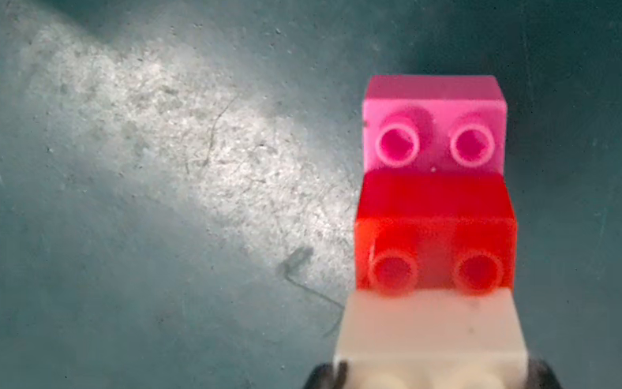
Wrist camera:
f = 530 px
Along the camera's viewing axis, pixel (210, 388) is 287 mm out.
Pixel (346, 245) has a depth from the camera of 245 mm.
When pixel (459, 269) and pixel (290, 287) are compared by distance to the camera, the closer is pixel (459, 269).
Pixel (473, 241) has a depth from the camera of 97 mm.
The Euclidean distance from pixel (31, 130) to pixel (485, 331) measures 218 mm.
